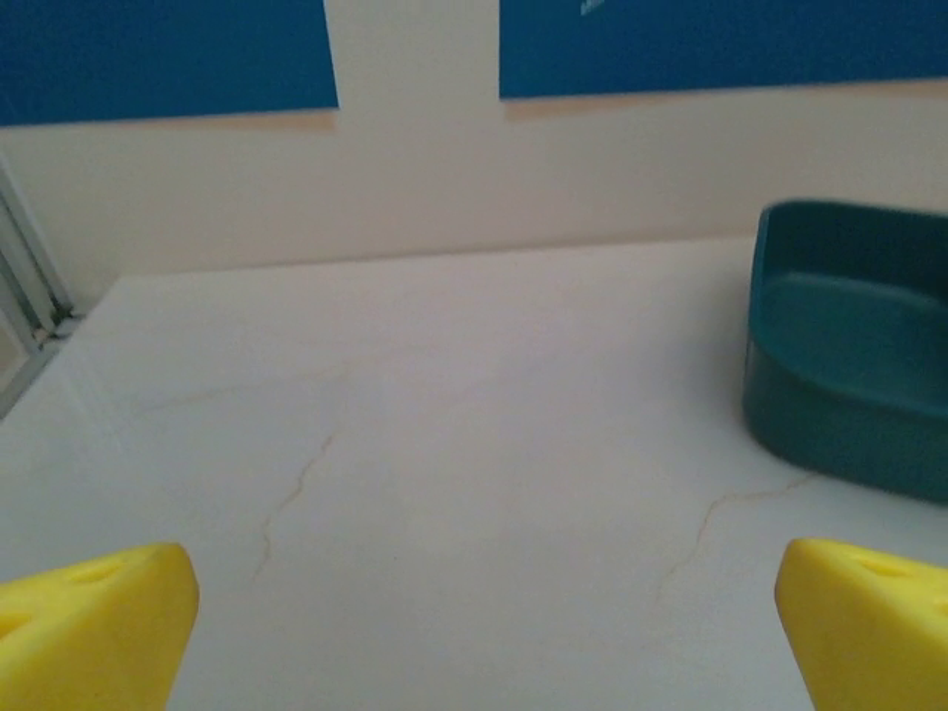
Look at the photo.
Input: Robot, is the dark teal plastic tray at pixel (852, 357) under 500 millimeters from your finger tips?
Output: Yes.
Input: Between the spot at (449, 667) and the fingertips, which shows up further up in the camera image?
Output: The fingertips.
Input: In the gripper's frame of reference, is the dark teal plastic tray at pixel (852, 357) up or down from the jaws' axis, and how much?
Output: 95 millimeters down.
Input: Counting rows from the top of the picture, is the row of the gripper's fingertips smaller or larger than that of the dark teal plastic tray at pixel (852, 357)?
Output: Larger.
